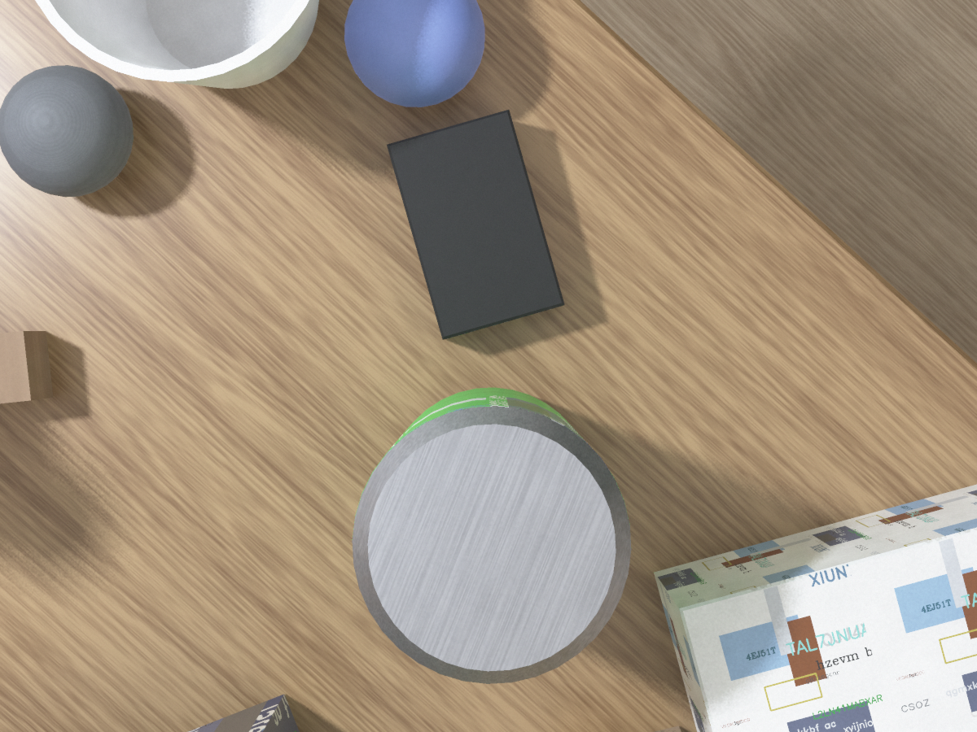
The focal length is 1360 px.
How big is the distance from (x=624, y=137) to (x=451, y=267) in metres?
0.073

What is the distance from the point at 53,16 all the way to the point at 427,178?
11.7 centimetres

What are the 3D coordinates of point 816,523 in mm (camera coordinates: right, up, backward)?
(106, -51, -440)

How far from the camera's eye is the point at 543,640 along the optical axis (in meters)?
0.319

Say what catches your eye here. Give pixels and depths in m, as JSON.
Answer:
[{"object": "ball", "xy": [65, 131], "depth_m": 0.399}, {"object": "box", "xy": [475, 224], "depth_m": 0.417}]

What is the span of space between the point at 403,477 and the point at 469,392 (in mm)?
99

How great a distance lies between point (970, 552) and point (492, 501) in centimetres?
14.9

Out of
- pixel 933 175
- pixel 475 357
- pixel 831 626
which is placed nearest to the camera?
pixel 831 626

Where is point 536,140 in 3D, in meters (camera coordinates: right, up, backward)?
(0.015, 0.073, -0.438)

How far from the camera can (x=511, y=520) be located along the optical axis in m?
0.318

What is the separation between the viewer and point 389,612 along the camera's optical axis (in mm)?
318

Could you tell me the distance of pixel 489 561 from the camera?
0.318 metres

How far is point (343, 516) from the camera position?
440 mm

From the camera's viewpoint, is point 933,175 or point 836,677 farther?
point 933,175

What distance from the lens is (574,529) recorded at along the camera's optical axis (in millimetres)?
318

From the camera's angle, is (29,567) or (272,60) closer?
(272,60)

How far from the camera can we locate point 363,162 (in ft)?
1.436

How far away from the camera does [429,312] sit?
0.439 meters
